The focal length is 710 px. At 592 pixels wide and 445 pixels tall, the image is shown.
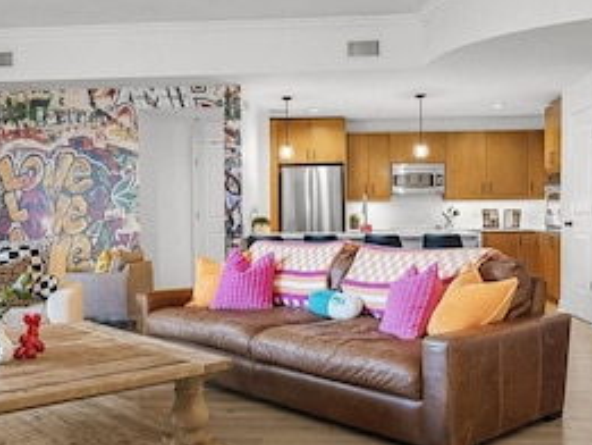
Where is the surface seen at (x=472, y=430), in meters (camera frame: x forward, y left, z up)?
(3.07, -0.78, -0.92)

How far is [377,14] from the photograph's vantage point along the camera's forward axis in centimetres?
635

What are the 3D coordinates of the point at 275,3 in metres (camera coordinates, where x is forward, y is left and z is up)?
(5.97, 0.17, 1.81)

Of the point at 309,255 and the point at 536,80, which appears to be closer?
the point at 309,255

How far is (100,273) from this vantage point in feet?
21.3

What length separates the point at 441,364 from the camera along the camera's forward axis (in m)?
2.95

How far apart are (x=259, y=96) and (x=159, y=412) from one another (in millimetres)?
4938

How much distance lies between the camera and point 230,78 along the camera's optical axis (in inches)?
270

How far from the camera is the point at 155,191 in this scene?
852 cm

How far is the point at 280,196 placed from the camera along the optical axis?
990 cm

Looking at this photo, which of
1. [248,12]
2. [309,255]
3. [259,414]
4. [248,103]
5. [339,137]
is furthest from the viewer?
[339,137]

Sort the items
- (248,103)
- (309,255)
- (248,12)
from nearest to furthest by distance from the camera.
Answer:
(309,255) → (248,12) → (248,103)

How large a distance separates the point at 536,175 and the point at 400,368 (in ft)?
24.7

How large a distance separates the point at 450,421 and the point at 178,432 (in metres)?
1.16

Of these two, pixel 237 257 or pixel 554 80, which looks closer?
pixel 237 257

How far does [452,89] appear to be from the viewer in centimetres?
766

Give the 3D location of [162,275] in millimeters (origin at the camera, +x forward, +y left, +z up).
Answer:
(8814, 1668, -678)

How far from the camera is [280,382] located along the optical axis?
374 centimetres

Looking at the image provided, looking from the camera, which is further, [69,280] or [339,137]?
[339,137]

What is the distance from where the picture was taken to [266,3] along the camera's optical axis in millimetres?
5977

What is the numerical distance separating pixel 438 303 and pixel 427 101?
533cm

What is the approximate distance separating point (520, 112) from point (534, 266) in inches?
81.8

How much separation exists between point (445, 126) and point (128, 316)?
222 inches
